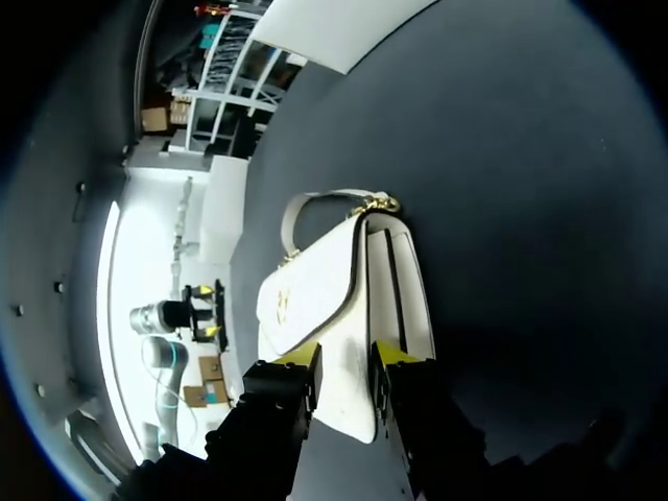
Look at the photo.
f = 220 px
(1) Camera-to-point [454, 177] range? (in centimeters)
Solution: Somewhere near 11.9 centimetres.
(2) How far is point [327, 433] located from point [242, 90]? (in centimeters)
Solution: Just about 325.7 centimetres.
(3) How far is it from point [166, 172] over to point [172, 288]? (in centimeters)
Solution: I get 214.7 centimetres.
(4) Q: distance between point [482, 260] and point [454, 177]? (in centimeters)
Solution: approx 5.4 centimetres
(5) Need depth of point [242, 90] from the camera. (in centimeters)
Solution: 200.0 centimetres, roughly.
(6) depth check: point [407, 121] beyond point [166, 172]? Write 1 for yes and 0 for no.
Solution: 0
